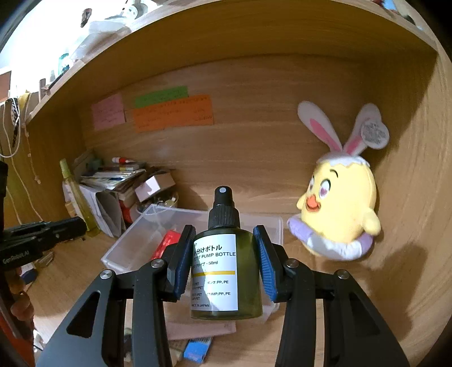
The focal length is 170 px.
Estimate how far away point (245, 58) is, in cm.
26.4
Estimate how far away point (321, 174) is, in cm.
24.9
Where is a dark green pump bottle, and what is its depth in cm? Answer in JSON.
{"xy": [225, 268], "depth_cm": 8.2}
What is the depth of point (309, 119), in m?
0.275
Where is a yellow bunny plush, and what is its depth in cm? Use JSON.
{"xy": [336, 205], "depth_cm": 21.3}
